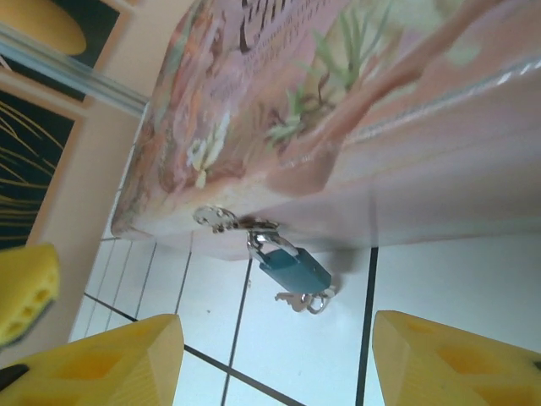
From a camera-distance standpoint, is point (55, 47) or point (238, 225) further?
point (55, 47)

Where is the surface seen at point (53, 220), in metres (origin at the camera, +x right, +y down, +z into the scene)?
(-0.429, 0.027, 0.656)

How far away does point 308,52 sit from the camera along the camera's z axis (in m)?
0.095

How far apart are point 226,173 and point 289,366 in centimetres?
11.8

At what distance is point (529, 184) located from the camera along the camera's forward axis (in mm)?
80

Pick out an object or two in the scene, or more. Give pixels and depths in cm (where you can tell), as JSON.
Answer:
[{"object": "small ring", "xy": [319, 304]}, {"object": "tin box", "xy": [363, 128], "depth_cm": 7.0}, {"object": "padlock", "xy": [293, 266], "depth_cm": 14.6}, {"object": "tabletop", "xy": [321, 364], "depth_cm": 16.1}, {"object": "key", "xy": [291, 298]}]

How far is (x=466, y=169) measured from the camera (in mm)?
76

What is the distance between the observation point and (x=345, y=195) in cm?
9.8

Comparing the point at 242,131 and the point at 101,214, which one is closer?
the point at 242,131

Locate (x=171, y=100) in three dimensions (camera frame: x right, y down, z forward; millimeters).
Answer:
(-59, -64, 200)

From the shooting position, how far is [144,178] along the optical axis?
191mm

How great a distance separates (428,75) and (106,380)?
80 millimetres

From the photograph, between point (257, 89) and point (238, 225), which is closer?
point (257, 89)

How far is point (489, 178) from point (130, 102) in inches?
31.68

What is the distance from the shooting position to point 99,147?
722 millimetres

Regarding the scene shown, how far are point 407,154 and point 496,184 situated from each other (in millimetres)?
28

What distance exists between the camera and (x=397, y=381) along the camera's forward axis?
0.076m

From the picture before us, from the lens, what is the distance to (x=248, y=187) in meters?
0.101
